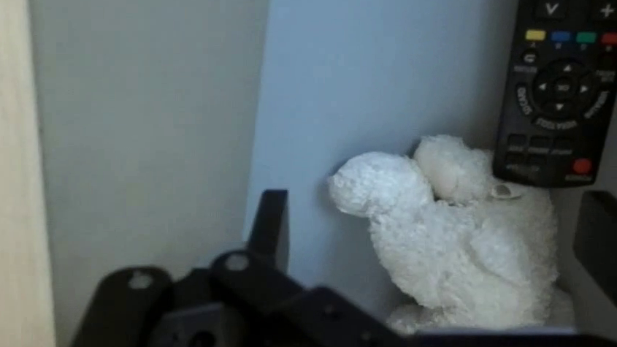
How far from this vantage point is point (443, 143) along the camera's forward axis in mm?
267

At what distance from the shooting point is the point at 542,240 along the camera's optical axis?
0.245 meters

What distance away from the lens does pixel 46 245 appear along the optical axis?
12.8 centimetres

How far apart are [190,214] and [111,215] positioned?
7.2cm

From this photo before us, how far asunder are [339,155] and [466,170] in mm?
72

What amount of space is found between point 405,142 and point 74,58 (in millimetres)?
195

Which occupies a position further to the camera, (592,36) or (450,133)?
(450,133)

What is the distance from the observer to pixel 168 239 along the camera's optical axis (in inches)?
8.28

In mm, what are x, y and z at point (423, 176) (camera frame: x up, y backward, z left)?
(-1, -271, -59)

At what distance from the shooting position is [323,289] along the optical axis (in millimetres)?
99

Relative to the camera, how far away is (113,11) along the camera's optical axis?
131mm

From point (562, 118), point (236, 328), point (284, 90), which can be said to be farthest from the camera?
point (284, 90)

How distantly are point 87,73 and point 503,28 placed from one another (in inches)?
7.80

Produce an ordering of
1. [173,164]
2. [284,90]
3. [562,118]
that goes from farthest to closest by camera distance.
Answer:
[284,90] → [562,118] → [173,164]

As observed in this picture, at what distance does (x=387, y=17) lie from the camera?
0.261 meters

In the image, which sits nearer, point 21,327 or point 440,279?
point 21,327

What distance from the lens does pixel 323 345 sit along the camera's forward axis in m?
0.084

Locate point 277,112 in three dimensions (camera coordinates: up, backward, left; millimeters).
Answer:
(33, -294, 17)

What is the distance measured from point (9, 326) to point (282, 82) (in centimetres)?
18.1

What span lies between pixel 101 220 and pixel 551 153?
193mm

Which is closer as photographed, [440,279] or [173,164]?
[173,164]

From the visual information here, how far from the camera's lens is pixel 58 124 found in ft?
0.394

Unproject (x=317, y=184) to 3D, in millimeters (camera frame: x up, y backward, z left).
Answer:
(-6, -307, -5)
